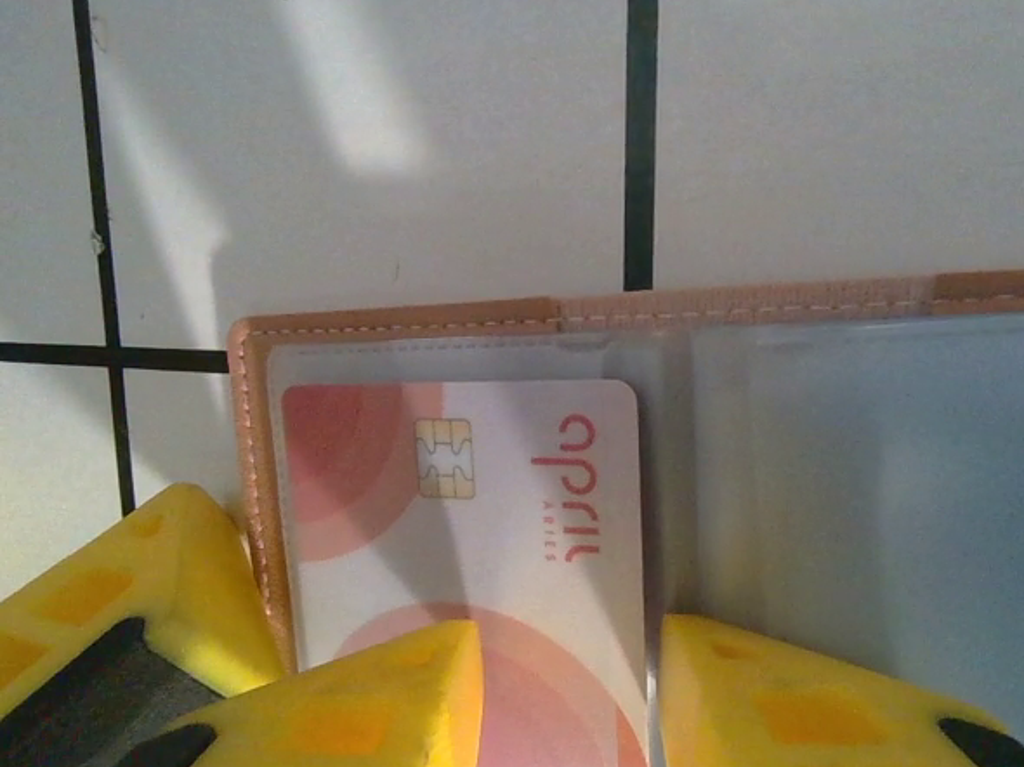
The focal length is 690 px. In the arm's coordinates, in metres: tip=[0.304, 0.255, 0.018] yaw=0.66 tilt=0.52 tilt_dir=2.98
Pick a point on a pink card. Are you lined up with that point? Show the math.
Pink card: pixel (467, 498)
Spot straight below the gripper: (571, 652)
Error right in the picture ≈ -0.015 m
Error up in the picture ≈ 0.020 m
Picture right, in the arm's axes = (cos(yaw), sin(yaw)) = (cos(0.66), sin(0.66)) = (0.790, 0.613)
Picture up, in the arm's axes = (-sin(yaw), cos(yaw)) = (-0.613, 0.790)
Move = error right × picture right + error up × picture up = -0.015 × (0.790, 0.613) + 0.020 × (-0.613, 0.790) = (-0.024, 0.007) m
New position = tip + move = (0.304, 0.255) + (-0.024, 0.007) = (0.280, 0.262) m
Distance to move = √((-0.024)² + 0.007²) = 0.025 m
Lined up (within 0.02 m)? 0.025 ≥ 0.02, so no
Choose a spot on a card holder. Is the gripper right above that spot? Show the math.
Card holder: pixel (870, 462)
Spot straight below the gripper: (571, 652)
Error right in the picture ≈ 0.036 m
Error up in the picture ≈ 0.027 m
Picture right, in the arm's axes = (cos(yaw), sin(yaw)) = (cos(0.66), sin(0.66)) = (0.790, 0.613)
Picture up, in the arm's axes = (-sin(yaw), cos(yaw)) = (-0.613, 0.790)
Move = error right × picture right + error up × picture up = 0.036 × (0.790, 0.613) + 0.027 × (-0.613, 0.790) = (0.012, 0.043) m
New position = tip + move = (0.304, 0.255) + (0.012, 0.043) = (0.316, 0.298) m
Distance to move = √(0.012² + 0.043²) = 0.045 m
Lined up (within 0.02 m)? 0.045 ≥ 0.02, so no
